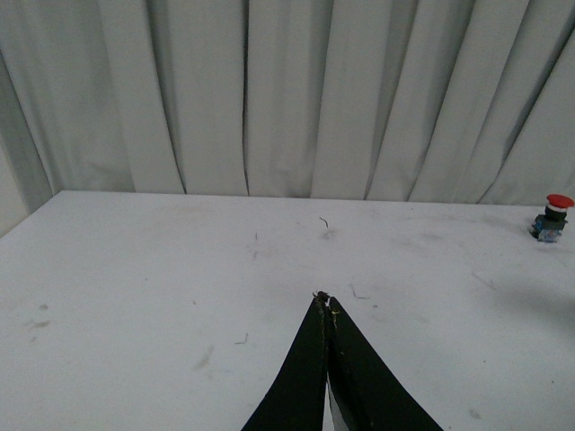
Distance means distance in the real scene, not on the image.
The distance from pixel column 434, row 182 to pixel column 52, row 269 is 653 millimeters.
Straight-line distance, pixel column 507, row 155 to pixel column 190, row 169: 580 millimeters.
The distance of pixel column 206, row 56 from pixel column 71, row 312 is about 405 millimeters.
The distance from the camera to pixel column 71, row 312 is 442 millimeters.
